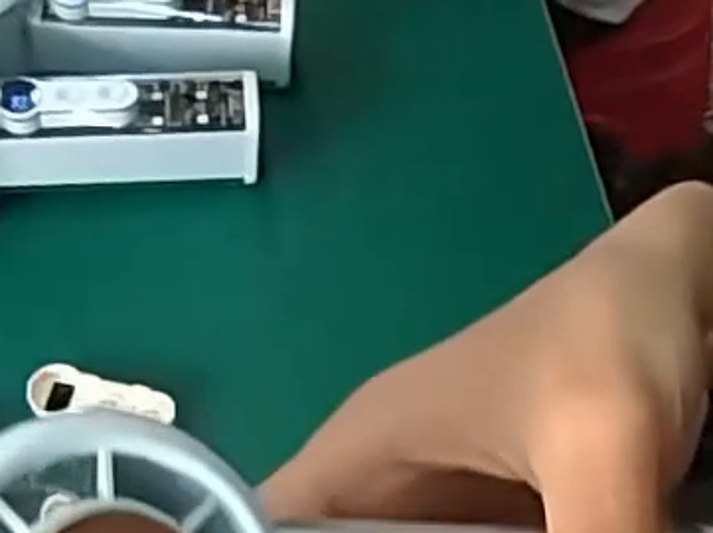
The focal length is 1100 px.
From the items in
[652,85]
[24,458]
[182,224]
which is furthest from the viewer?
[652,85]

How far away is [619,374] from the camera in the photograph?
8.08 inches

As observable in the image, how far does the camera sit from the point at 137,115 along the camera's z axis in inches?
15.32

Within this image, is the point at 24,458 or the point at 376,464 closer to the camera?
the point at 24,458

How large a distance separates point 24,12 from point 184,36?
0.060 meters

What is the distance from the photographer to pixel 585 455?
0.639 feet

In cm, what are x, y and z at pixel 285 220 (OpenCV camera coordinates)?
(-2.8, -1.8, 43.0)

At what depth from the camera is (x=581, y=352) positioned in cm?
21.1

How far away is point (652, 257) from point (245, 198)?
0.212 metres

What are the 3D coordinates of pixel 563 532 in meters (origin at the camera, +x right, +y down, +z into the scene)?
(0.034, 0.044, 0.186)

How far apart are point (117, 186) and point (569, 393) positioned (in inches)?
9.69

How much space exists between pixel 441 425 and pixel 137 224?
0.234m

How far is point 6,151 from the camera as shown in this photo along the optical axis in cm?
38.2

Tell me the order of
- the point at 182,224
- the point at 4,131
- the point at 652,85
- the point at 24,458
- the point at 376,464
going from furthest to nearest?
the point at 652,85
the point at 182,224
the point at 4,131
the point at 376,464
the point at 24,458

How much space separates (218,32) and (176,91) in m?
0.037

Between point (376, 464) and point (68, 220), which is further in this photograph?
point (68, 220)

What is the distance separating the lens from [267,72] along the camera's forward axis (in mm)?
435

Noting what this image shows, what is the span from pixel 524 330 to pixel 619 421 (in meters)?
0.033

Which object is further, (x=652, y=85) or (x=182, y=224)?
(x=652, y=85)

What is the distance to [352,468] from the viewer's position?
21.2 centimetres

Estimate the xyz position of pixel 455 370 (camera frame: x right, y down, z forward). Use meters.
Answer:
(0.019, 0.021, 0.224)

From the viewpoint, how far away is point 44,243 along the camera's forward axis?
1.369 ft

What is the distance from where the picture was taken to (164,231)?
42.4cm
